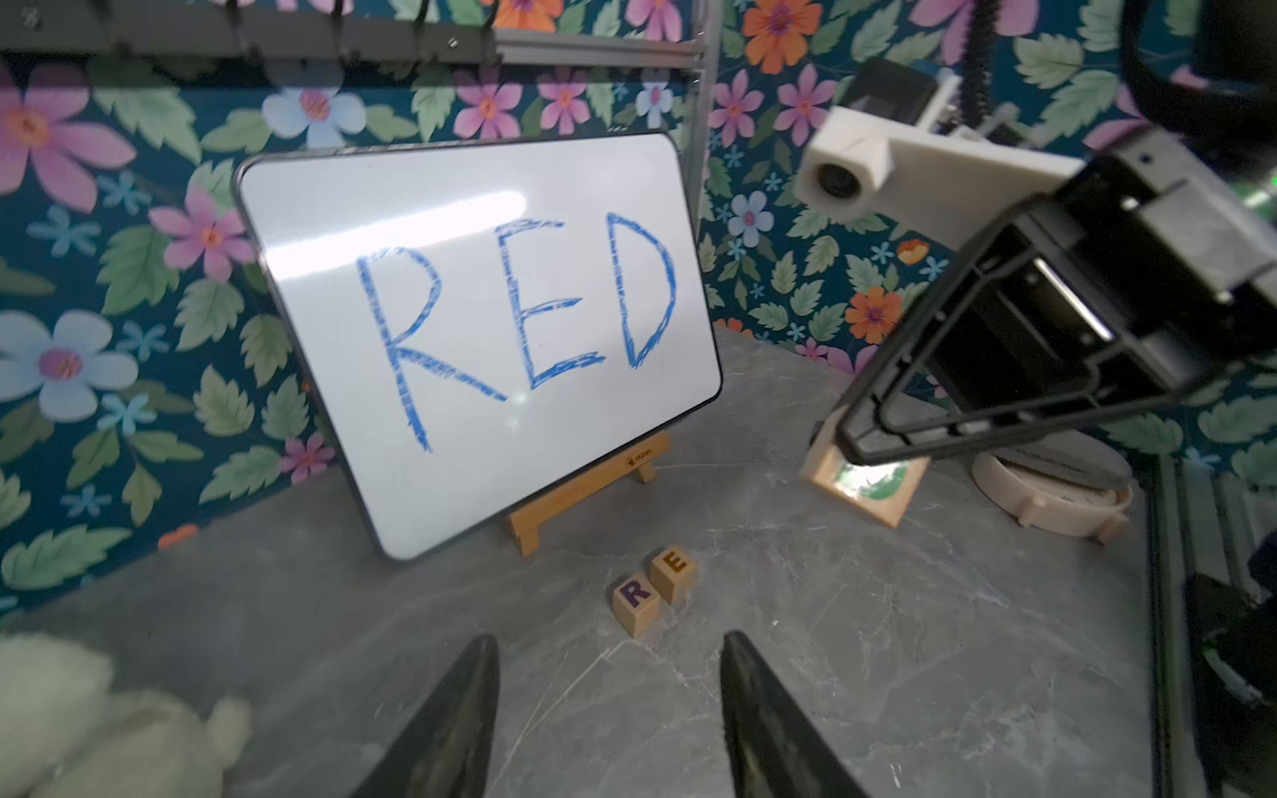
Is the whiteboard small enough across to fit a 20 centimeters opening? Write 1 for yes and 0 for no.
0
Compare the plush toy with the whiteboard: which one is closer to the camera?
plush toy
